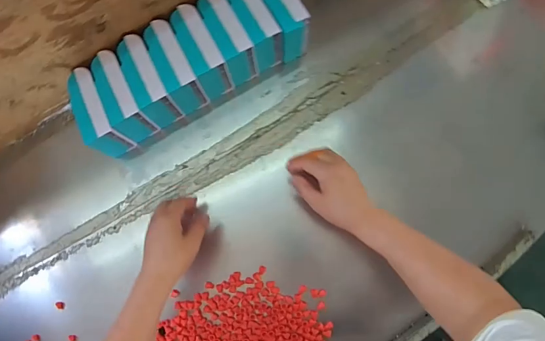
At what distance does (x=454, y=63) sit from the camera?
61.6cm

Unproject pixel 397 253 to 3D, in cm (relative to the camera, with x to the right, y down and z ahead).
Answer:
(14.6, 10.0, 45.3)

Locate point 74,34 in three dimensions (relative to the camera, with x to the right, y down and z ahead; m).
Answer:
(-0.266, -0.177, 0.471)

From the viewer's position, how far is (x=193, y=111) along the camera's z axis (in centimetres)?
62.0

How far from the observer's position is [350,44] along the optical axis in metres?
0.641

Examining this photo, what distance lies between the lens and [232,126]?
612 mm

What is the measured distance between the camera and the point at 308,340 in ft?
1.771

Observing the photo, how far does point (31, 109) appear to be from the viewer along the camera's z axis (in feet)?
1.823

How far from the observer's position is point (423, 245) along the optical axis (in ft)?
1.460

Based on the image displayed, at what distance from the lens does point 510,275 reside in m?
1.193

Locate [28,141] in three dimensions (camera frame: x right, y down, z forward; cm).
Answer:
(-43.6, -4.0, 62.9)

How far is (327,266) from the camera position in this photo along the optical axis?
0.825 m
